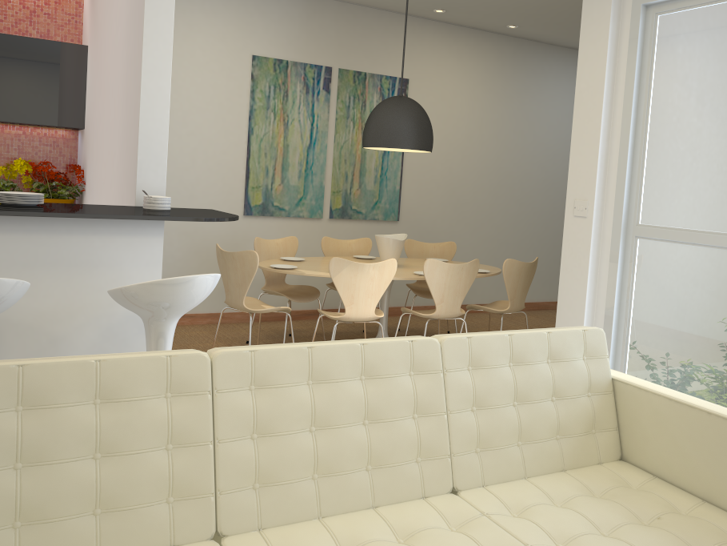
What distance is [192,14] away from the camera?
620 cm

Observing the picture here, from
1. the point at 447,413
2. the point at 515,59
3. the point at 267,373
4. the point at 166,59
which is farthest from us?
the point at 515,59

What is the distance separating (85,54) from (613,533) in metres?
5.12

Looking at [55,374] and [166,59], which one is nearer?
[55,374]

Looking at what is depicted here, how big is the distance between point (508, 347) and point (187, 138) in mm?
4608

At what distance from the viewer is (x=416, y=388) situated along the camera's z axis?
7.62ft

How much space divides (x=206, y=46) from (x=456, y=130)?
2876 millimetres

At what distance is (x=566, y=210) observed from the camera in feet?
15.7

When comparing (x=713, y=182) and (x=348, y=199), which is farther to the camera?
(x=348, y=199)

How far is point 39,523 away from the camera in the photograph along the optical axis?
1765 mm

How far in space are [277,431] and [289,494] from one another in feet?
0.58

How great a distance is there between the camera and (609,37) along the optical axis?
4.44 m

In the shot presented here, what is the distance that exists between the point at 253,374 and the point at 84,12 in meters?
4.85

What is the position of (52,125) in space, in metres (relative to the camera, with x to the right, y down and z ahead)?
(-2.43, -1.15, 5.49)

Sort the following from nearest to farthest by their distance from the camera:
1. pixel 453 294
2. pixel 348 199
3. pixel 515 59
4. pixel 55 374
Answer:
pixel 55 374 < pixel 453 294 < pixel 348 199 < pixel 515 59

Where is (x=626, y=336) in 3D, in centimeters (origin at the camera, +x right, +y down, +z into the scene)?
(169, 41, 457)

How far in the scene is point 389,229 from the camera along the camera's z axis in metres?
7.51

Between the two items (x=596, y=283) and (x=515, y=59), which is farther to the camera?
(x=515, y=59)

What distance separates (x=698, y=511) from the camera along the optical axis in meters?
2.35

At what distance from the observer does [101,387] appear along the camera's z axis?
1.87 meters

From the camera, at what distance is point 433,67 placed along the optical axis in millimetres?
7478

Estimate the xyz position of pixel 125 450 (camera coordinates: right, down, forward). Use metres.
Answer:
(-0.61, 0.46, 1.87)

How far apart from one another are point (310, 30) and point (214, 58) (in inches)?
40.0
